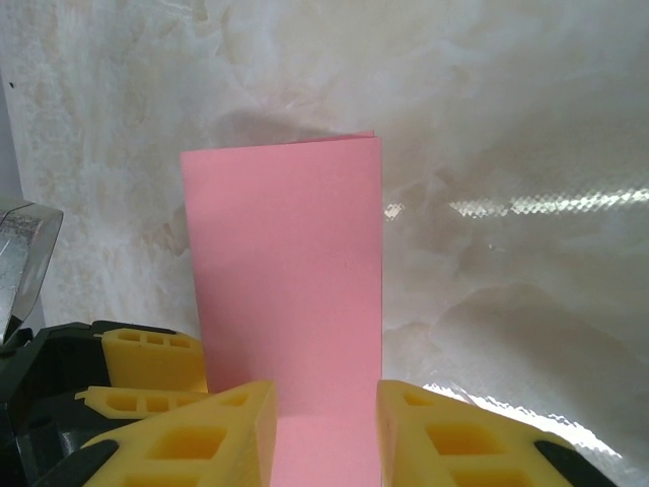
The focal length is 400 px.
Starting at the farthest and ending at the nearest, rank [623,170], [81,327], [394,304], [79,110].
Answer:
1. [79,110]
2. [81,327]
3. [394,304]
4. [623,170]

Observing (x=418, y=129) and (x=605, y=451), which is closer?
(x=605, y=451)

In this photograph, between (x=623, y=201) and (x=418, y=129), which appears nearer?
(x=623, y=201)

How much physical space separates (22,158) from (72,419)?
0.56 m

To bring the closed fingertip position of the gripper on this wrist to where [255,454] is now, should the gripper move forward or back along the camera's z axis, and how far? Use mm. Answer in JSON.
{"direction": "back", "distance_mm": 23}

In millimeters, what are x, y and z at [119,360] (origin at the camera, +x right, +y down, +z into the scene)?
(-88, 48, 169)

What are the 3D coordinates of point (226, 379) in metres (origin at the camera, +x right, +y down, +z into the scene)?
(-0.040, 0.053, 0.160)

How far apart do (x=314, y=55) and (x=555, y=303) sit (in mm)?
104

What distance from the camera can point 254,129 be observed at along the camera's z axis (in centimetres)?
16.2

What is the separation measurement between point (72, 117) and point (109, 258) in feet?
0.43

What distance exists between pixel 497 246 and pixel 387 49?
6.3 cm

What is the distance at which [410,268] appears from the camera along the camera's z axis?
11.7 centimetres

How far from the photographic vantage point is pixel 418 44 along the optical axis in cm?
10.6

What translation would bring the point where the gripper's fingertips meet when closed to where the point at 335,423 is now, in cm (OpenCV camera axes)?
(0.3, 2.7, 4.7)

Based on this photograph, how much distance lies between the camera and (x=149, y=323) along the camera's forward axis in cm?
27.8

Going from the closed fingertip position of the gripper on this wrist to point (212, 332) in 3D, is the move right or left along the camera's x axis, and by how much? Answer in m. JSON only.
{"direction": "left", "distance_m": 0.045}

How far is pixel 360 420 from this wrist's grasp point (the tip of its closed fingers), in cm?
5.1

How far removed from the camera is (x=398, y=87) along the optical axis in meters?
0.11

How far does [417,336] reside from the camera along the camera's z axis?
11.9 centimetres

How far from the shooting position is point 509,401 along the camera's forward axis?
0.10 meters

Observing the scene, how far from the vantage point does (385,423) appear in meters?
0.08

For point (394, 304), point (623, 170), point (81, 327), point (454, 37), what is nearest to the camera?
point (623, 170)

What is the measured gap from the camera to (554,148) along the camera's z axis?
86 millimetres

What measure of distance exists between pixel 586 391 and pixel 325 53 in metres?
0.12

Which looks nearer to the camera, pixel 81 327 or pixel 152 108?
pixel 81 327

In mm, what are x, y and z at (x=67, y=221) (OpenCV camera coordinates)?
(-267, -27, 409)
